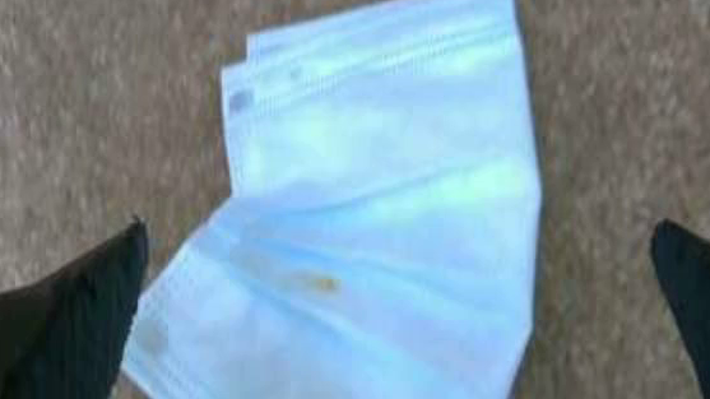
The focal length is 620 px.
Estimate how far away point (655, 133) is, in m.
0.163
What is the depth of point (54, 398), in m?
0.091
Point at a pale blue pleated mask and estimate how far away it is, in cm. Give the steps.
Pixel: (333, 333)
Edges: (213, 216), (529, 331)
Size in the image = √((529 - 213)² + (331 - 216)²) = 336 px
Real size ≈ 8.9 cm
Distance from the camera = focal length · real size / size in the image = 620 · 8.9 / 336 = 16.4 cm
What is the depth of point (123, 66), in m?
0.212
